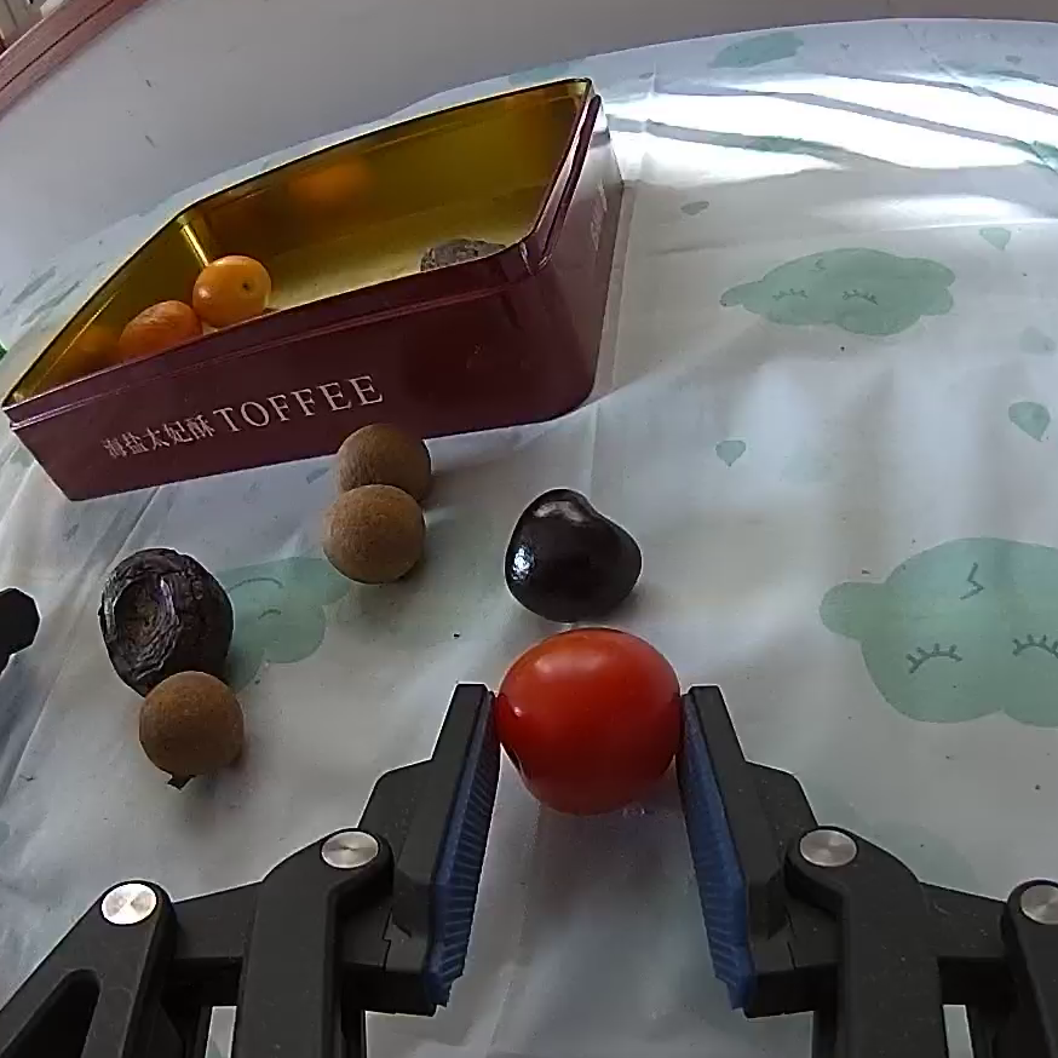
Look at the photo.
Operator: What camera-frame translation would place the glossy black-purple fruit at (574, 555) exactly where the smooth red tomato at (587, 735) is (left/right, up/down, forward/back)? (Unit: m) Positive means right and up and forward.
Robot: [0.003, -0.025, -0.037]
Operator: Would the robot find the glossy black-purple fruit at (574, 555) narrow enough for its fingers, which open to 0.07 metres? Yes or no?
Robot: Yes.
